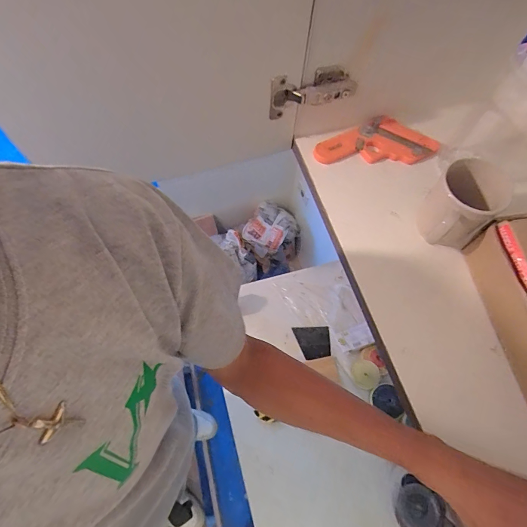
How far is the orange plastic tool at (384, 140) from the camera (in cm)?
51.2
